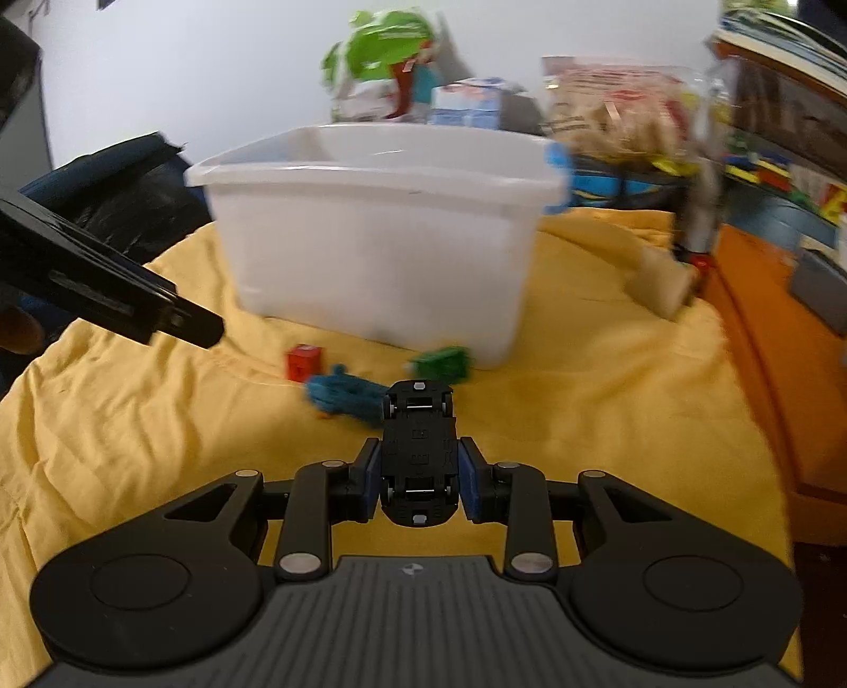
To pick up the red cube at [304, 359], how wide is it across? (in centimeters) 2.3 centimeters.
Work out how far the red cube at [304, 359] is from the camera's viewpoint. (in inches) 10.0 inches.
